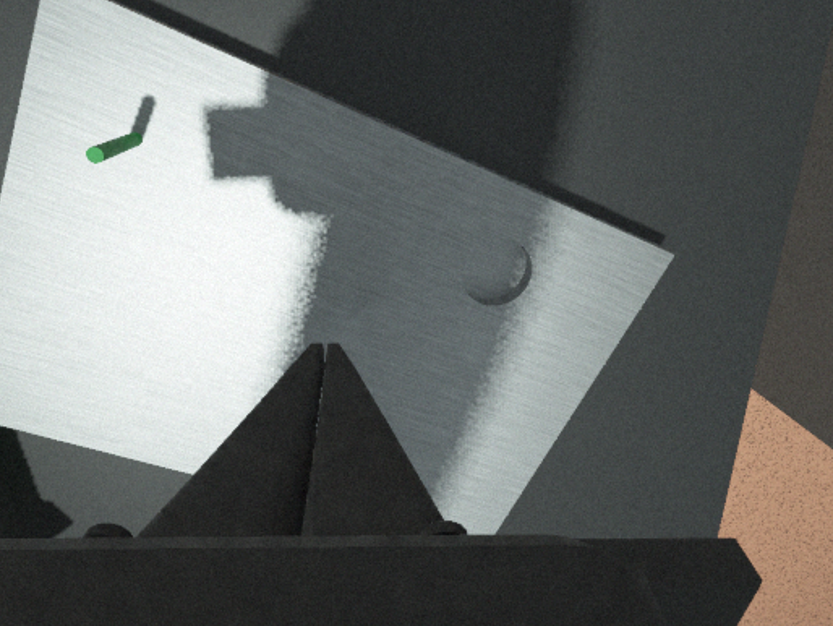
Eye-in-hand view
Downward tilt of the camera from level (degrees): 63
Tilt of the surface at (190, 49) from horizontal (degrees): 1
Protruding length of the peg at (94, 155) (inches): 1.2
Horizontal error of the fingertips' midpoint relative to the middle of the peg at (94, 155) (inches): 2.5
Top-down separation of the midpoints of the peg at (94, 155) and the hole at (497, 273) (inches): 4.8
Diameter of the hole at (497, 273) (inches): 1.0
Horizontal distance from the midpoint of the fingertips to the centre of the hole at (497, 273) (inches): 2.4
